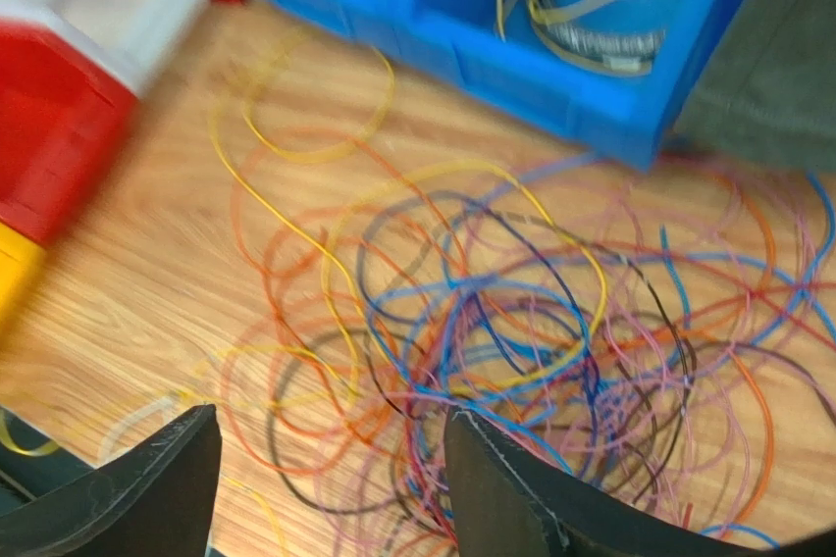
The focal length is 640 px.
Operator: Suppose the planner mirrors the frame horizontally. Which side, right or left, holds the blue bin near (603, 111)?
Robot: left
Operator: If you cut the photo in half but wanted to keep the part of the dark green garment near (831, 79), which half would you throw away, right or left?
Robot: left
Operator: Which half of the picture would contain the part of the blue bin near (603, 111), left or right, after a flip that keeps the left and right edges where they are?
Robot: right
